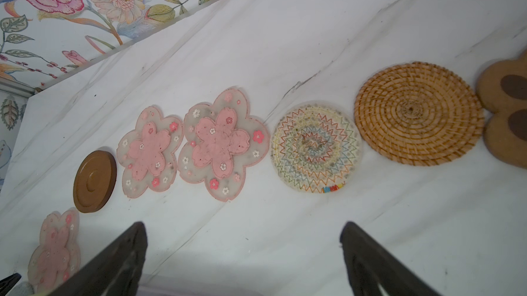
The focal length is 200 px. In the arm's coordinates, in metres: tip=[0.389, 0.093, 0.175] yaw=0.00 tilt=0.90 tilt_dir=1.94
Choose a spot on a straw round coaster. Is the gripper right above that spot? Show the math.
Straw round coaster: pixel (418, 112)
Where the gripper would land: (295, 211)
Error right in the image ≈ 0.138 m
Error up in the image ≈ 0.094 m
Image right, in the arm's axes = (cos(yaw), sin(yaw)) = (cos(0.00), sin(0.00)) = (1.000, 0.000)
Image up, in the arm's axes = (-sin(yaw), cos(yaw)) = (0.000, 1.000)
Move = error right * image right + error up * image up = 0.138 * (1.000, 0.000) + 0.094 * (0.000, 1.000) = (0.138, 0.094) m
Target = tip + move = (0.389, 0.093) + (0.138, 0.094) = (0.527, 0.187) m
Distance to move = sqrt(0.138^2 + 0.094^2) = 0.167 m
Lined up (within 0.02 m)? 0.167 >= 0.02, so no
